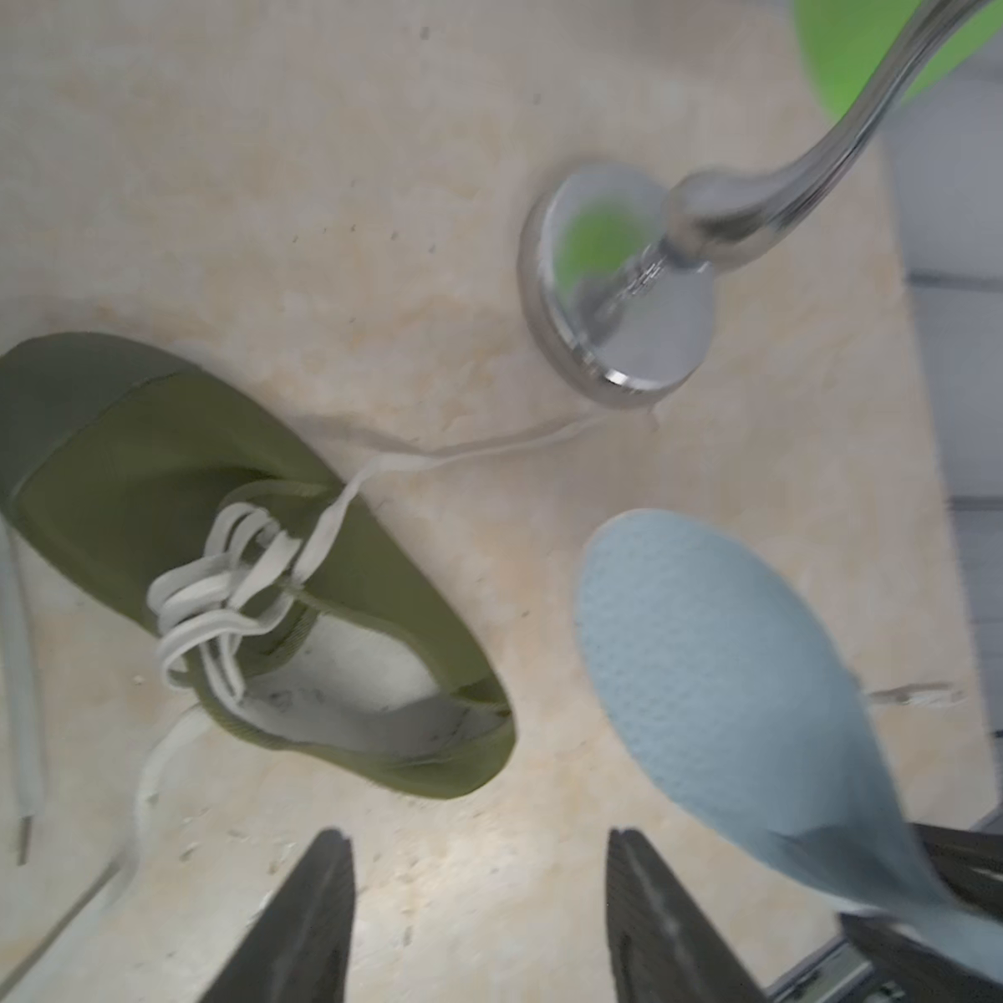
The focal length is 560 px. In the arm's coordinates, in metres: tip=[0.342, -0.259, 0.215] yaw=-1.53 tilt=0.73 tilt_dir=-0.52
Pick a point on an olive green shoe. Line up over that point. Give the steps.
Olive green shoe: pixel (253, 564)
Where the gripper would land: (289, 692)
Error right in the image ~ -0.026 m
Error up in the image ~ 0.052 m
Image right, in the arm's axes = (cos(yaw), sin(yaw)) = (cos(-1.53), sin(-1.53)) = (0.041, -0.999)
Image up, in the arm's axes = (-sin(yaw), cos(yaw)) = (0.999, 0.041)
Move = error right * image right + error up * image up = -0.026 * (0.041, -0.999) + 0.052 * (0.999, 0.041) = (0.051, 0.028) m
Target = tip + move = (0.342, -0.259) + (0.051, 0.028) = (0.393, -0.231) m
Length of the move = sqrt(0.051**2 + 0.028**2) = 0.058 m
Lined up already (within 0.02 m)? 0.058 >= 0.02, so no
